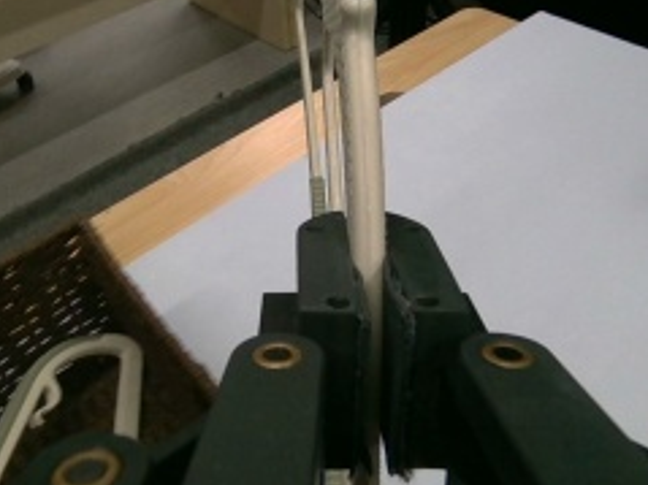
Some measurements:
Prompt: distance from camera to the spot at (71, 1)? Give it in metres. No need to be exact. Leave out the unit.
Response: 1.35

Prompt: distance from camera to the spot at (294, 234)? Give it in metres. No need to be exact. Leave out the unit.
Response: 0.50

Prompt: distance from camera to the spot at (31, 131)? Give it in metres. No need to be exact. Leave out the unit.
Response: 1.63

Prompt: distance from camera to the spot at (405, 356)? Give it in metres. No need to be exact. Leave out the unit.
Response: 0.08

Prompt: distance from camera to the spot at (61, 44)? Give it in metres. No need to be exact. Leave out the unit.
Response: 1.97

